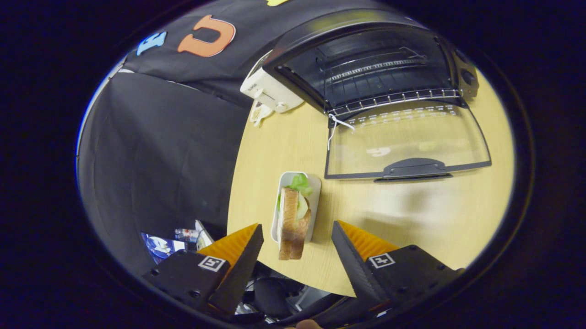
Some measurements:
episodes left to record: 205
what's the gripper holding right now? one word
nothing
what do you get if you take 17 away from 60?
taking 17 away from 60 leaves 43.
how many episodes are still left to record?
205 episodes
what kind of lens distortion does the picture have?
a round fisheye look
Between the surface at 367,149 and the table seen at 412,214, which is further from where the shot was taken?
surface at 367,149
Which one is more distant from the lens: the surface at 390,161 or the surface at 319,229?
surface at 319,229
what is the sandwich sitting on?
a small white tray
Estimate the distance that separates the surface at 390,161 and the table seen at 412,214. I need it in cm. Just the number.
10.0
